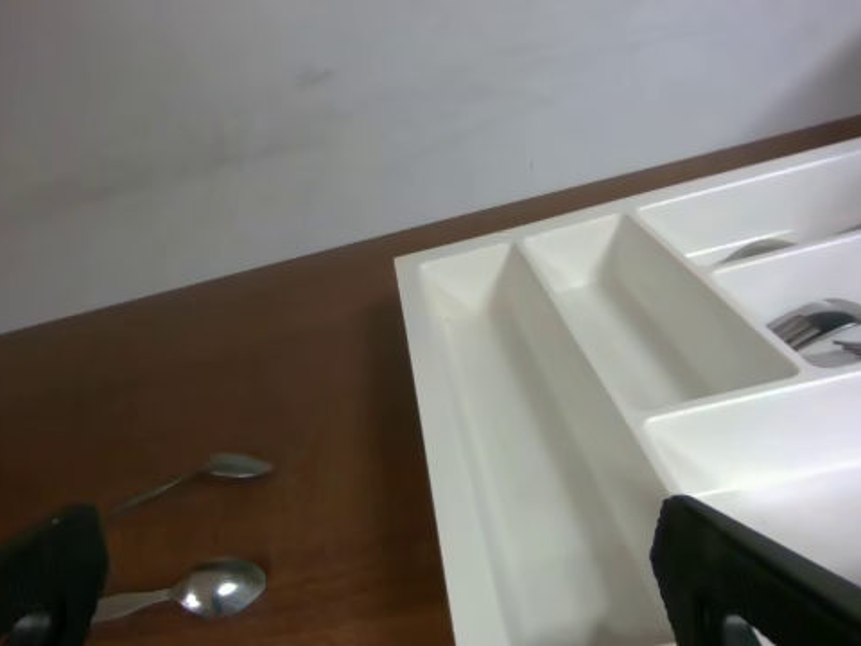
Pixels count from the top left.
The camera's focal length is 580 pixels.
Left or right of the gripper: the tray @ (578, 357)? right
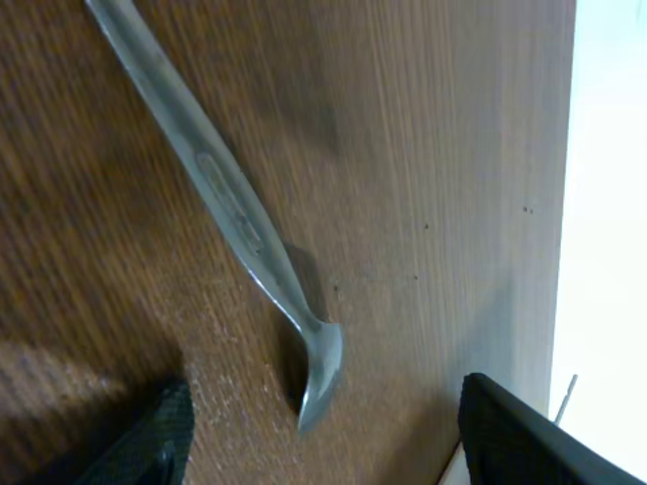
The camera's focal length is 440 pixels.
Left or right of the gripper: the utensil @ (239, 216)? left
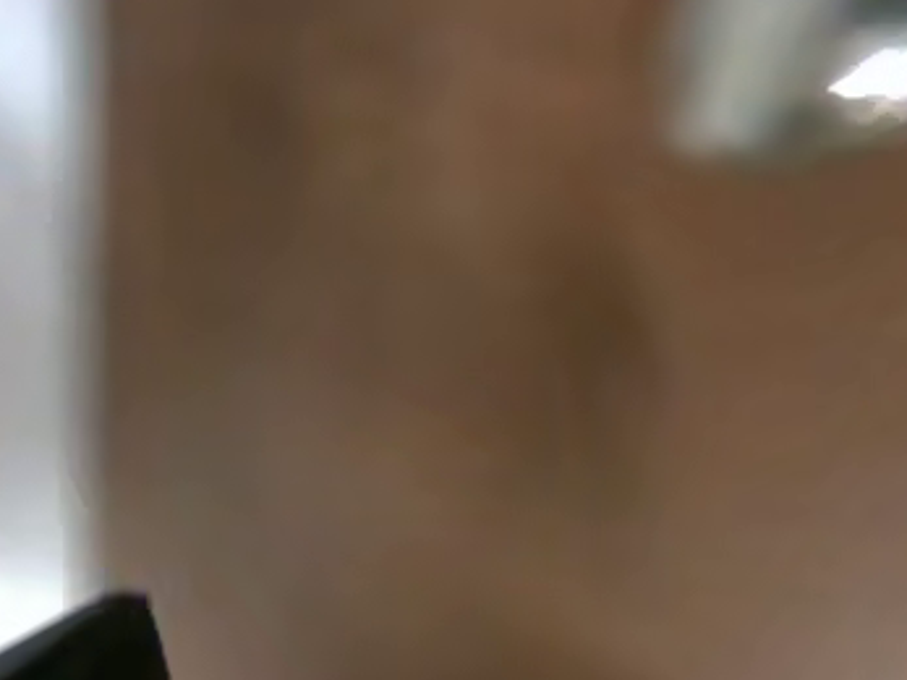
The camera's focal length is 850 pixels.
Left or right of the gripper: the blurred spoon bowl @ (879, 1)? right
